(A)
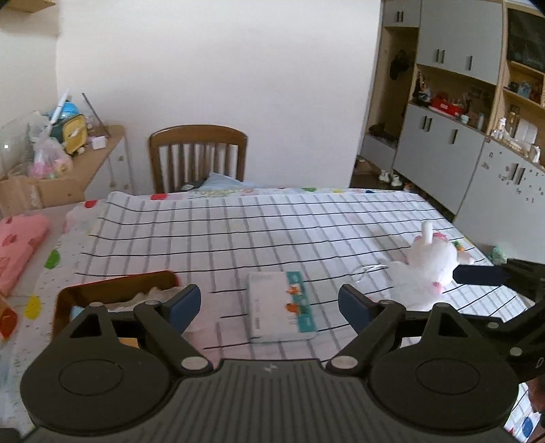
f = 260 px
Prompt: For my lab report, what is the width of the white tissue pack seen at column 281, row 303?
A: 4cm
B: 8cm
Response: B

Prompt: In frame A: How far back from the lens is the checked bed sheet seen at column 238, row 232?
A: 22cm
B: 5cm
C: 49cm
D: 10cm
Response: C

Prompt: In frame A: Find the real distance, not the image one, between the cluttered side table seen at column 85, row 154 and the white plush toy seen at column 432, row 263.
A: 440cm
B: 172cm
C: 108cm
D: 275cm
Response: C

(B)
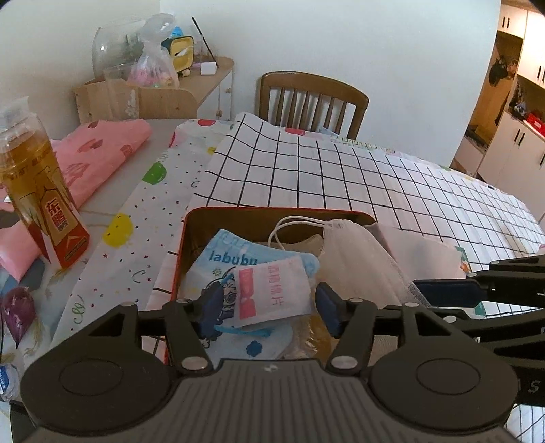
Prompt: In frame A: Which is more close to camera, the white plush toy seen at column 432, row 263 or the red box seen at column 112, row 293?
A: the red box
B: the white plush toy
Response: A

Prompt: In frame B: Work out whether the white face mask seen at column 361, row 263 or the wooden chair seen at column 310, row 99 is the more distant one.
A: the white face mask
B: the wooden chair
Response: B

